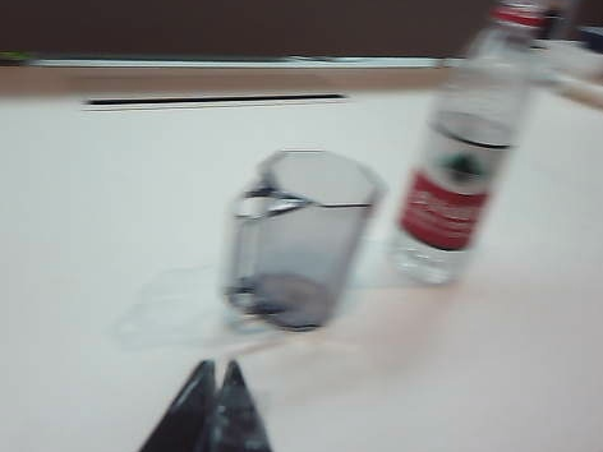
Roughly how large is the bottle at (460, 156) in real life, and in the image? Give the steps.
Real span ≈ 22.3 cm
Opposite edges: (414, 277), (518, 6)
Span in pixels = √((518 - 414)² + (277 - 6)²) = 290 px
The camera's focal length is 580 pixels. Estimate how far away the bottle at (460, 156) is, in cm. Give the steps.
Distance from the camera = focal length × real span / span in pixels = 580 × 22.3 / 290 = 44.6 cm
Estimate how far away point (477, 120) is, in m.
0.42
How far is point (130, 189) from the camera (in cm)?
53.6
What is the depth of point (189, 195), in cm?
54.3
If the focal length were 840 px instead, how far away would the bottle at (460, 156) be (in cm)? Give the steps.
Distance from the camera = focal length × real span / span in pixels = 840 × 22.3 / 290 = 64.6 cm
